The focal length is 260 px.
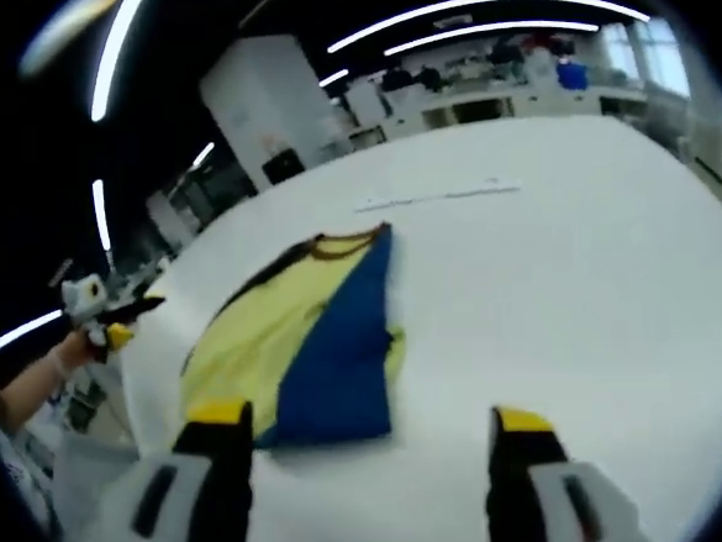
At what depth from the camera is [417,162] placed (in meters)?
0.589

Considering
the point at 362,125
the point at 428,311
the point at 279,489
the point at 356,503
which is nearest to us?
the point at 356,503

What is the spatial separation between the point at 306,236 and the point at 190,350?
12.22 inches

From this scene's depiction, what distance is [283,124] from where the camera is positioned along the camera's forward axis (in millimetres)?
2356

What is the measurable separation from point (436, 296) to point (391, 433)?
13.0 centimetres

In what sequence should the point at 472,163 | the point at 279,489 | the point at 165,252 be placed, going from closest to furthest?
1. the point at 279,489
2. the point at 472,163
3. the point at 165,252

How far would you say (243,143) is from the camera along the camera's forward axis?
2659 millimetres

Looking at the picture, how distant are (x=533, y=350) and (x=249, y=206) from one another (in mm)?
1392

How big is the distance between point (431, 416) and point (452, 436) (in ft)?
0.070

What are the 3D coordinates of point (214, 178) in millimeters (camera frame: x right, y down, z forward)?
(-3003, -1936, 4462)

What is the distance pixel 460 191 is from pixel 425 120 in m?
2.027

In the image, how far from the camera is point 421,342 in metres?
0.202

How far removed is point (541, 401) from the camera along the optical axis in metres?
0.118

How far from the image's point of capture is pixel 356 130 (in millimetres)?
2269

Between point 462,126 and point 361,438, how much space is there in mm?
959

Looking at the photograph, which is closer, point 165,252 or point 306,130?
point 306,130

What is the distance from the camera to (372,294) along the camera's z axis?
0.777 ft

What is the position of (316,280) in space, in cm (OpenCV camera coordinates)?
(-5.8, 1.3, 33.8)

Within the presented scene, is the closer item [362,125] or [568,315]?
[568,315]

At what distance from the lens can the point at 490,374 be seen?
15.2 cm

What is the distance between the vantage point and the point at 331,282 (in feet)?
1.042

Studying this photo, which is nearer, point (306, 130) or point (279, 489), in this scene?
point (279, 489)

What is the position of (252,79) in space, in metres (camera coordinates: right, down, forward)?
(-1.175, -2.093, 2.055)
